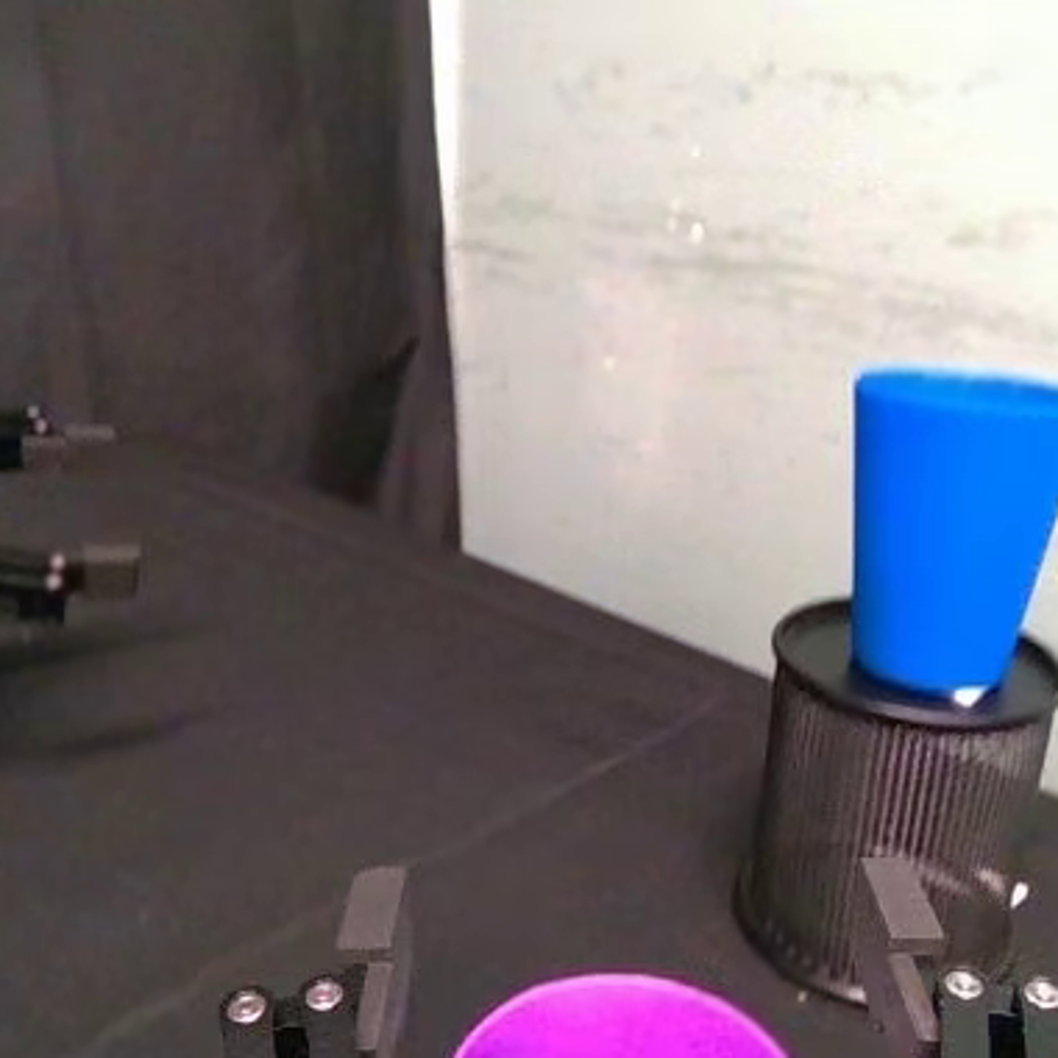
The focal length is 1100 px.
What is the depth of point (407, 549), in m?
0.678
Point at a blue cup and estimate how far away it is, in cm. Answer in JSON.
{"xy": [964, 455], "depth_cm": 27.9}
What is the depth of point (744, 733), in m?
0.477
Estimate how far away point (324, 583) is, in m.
0.624
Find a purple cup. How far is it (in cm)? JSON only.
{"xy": [605, 1048], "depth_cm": 20.8}
